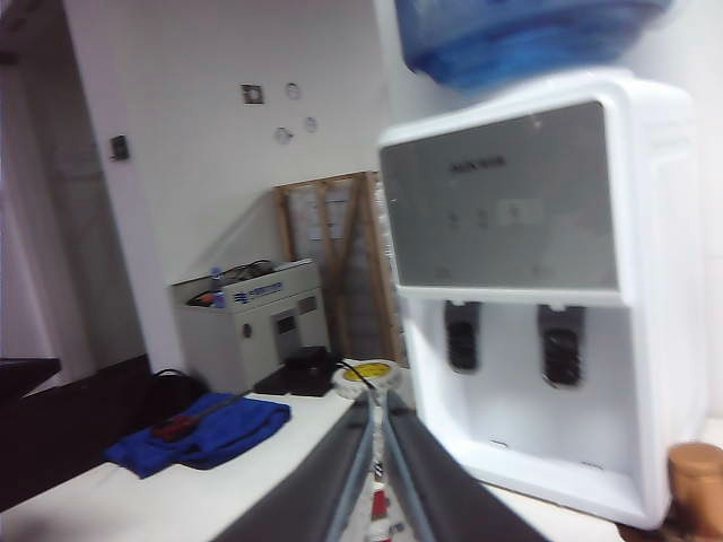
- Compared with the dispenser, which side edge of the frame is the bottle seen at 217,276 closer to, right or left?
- Left.
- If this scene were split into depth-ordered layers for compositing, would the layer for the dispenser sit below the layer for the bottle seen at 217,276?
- No.
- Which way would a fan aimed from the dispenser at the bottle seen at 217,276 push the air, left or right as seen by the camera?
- Left.
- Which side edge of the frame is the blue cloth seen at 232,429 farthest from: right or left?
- Right.
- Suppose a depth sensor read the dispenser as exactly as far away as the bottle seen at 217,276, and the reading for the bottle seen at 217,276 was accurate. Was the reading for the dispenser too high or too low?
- Too high.
